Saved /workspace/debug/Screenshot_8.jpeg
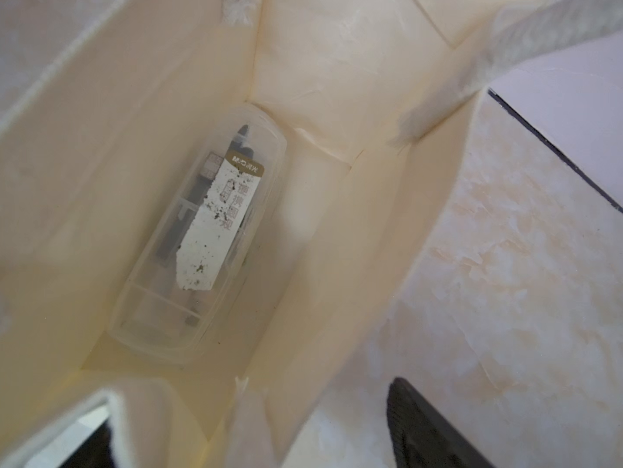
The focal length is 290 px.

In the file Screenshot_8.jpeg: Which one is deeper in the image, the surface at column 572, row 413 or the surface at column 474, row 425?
The surface at column 572, row 413.
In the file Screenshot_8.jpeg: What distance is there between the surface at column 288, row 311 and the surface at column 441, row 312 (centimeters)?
14.5 centimetres.
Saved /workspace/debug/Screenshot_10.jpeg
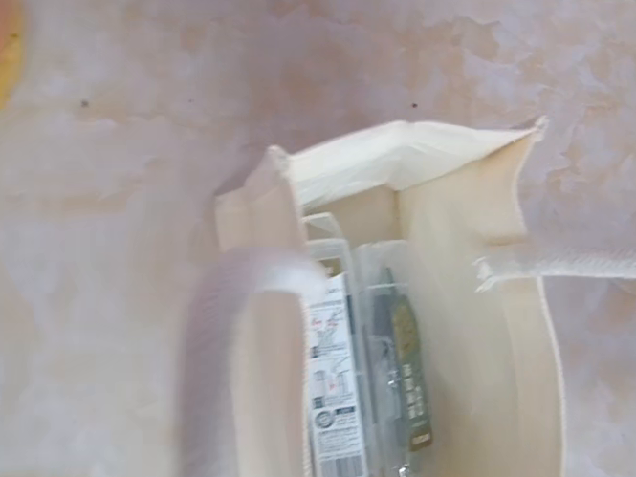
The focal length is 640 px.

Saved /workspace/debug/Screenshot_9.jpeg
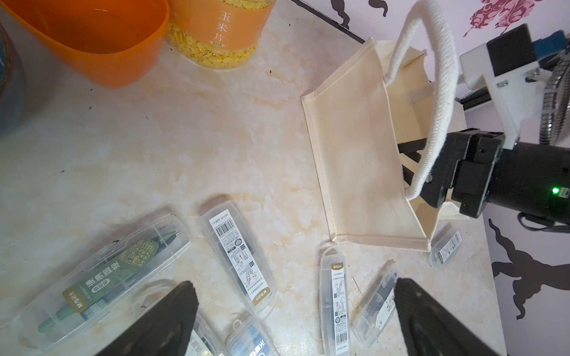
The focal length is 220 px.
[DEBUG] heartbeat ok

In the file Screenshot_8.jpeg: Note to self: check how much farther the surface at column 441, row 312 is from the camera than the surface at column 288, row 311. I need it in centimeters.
7.0 centimetres.
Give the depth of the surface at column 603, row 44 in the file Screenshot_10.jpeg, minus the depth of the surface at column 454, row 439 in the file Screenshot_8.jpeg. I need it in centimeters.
41.6 centimetres.
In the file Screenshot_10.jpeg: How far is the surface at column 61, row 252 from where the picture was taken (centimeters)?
34.8 centimetres.
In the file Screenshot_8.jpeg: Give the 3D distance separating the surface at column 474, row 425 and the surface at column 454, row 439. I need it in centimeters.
23.0 centimetres.
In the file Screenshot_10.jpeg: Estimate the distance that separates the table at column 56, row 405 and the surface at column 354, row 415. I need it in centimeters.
16.1 centimetres.
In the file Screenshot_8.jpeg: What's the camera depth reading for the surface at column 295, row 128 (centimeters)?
23.4 centimetres.
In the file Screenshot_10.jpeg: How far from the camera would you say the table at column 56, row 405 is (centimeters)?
33.4 centimetres.
